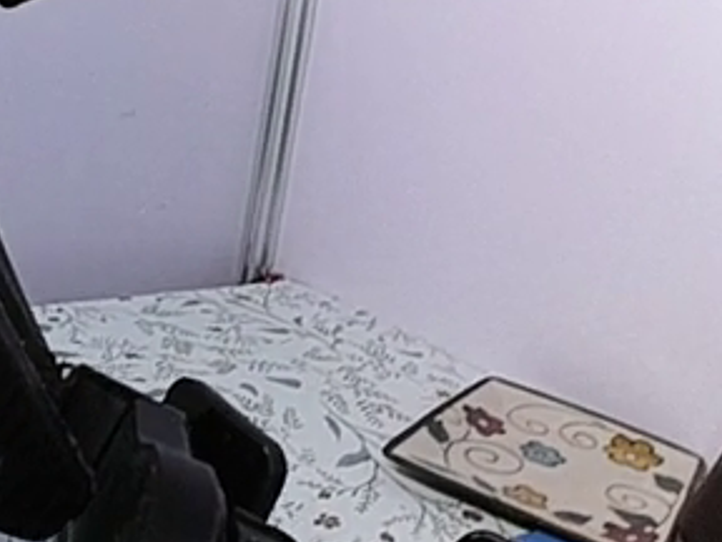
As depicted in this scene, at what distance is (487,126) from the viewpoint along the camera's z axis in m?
0.81

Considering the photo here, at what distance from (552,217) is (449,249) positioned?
0.401 ft

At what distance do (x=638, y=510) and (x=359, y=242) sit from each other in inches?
17.92

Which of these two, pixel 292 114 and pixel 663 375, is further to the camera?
pixel 292 114

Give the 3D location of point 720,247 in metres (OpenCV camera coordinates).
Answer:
(0.296, -0.019, 0.661)

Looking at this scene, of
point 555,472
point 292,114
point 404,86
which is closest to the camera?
point 555,472

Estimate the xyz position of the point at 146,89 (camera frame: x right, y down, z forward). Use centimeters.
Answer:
(-22.2, -19.2, 86.2)

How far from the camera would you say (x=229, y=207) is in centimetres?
99.4

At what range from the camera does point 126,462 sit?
12.2 centimetres

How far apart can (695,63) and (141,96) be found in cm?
54.5

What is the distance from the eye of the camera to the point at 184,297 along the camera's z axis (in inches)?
34.34

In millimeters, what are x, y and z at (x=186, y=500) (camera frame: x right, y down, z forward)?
(-22, 30, 107)

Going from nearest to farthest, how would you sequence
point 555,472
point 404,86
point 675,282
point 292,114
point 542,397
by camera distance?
point 555,472 → point 675,282 → point 542,397 → point 404,86 → point 292,114

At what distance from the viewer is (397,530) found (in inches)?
20.65

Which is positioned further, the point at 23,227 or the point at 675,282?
the point at 23,227

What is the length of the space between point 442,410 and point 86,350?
11.82 inches

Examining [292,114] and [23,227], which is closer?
[23,227]

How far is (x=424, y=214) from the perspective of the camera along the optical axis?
34.24 inches

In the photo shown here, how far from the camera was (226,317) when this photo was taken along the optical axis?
2.741 ft

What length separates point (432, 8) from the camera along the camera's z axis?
84.2cm

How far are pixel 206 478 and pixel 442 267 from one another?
75.3cm

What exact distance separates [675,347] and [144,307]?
19.59 inches

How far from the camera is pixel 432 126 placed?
0.86m
